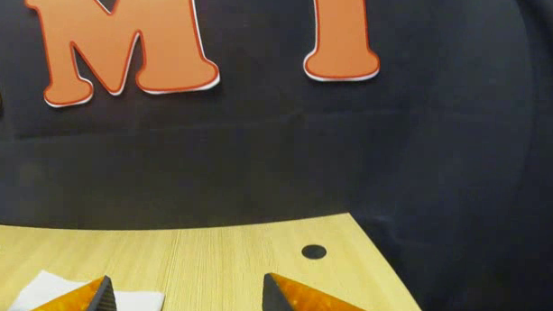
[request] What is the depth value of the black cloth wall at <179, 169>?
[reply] Maybe 22.5 inches.
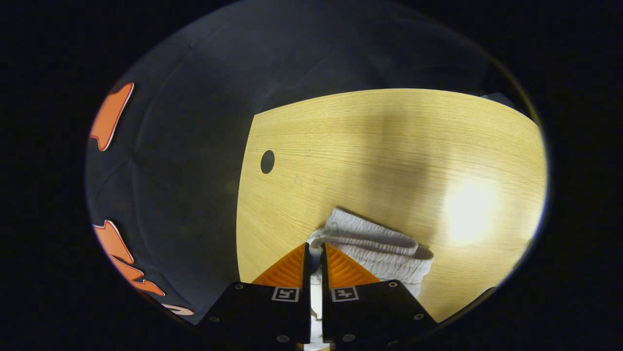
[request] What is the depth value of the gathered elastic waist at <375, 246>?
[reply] Maybe 5.5 inches.
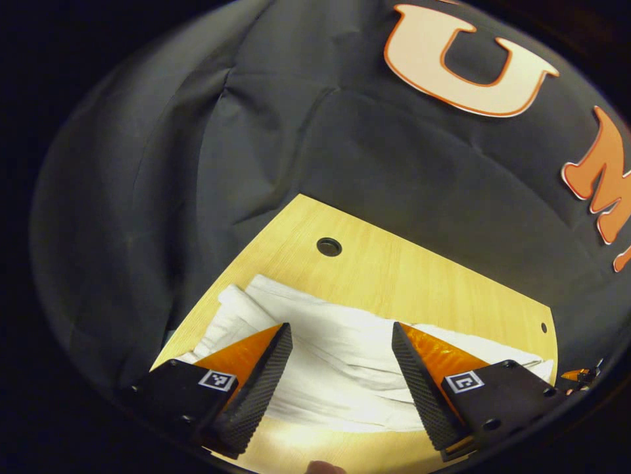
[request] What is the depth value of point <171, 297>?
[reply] Maybe 23.7 inches.
